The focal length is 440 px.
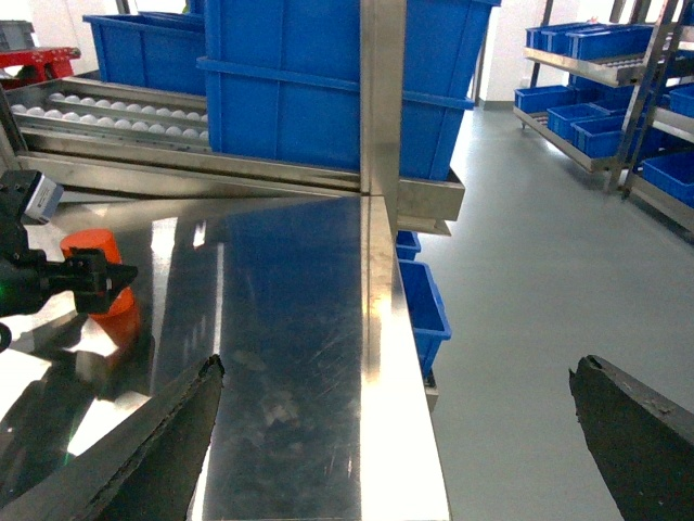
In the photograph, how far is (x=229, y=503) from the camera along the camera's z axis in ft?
0.92

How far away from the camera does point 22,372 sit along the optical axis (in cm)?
38.2

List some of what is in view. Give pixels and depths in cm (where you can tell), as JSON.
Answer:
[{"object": "capacitor", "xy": [118, 322], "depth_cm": 44.5}, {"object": "low blue bin", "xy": [423, 309]}]

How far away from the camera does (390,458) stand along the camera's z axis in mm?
309

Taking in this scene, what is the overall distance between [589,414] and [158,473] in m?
0.09

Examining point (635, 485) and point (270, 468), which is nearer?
point (635, 485)

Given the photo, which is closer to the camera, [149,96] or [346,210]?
[346,210]

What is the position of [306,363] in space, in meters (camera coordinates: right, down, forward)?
(-0.044, 0.085, 0.394)

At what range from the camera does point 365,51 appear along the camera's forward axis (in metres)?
0.63

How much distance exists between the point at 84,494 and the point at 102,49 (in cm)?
134.0

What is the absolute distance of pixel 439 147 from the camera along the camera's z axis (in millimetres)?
790

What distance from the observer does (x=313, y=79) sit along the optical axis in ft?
2.38

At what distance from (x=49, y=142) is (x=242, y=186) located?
343mm

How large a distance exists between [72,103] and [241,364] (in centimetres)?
97.0

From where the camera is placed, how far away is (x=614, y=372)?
88mm

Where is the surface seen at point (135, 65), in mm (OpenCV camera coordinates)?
(-580, -541, 1136)

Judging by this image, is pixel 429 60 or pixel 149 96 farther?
pixel 149 96

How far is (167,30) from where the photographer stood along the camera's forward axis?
109.0 cm
